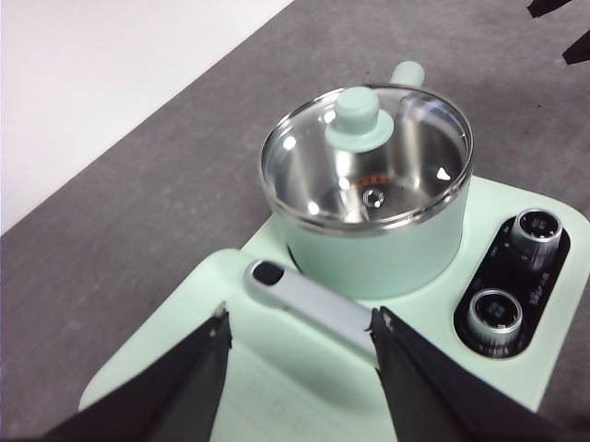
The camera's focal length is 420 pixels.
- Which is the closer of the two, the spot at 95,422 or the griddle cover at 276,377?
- the spot at 95,422
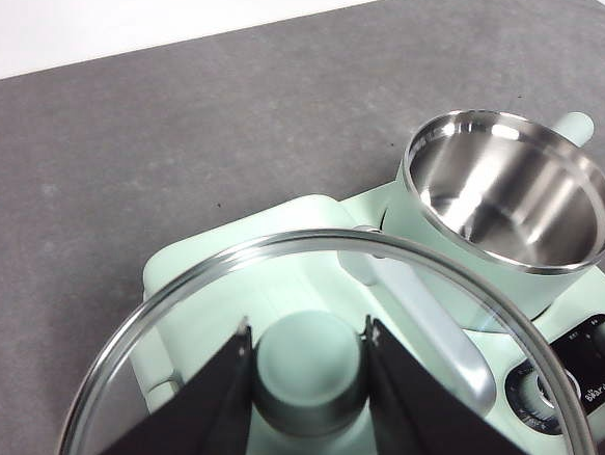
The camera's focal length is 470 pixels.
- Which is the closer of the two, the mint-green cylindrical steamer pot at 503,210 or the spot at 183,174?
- the mint-green cylindrical steamer pot at 503,210
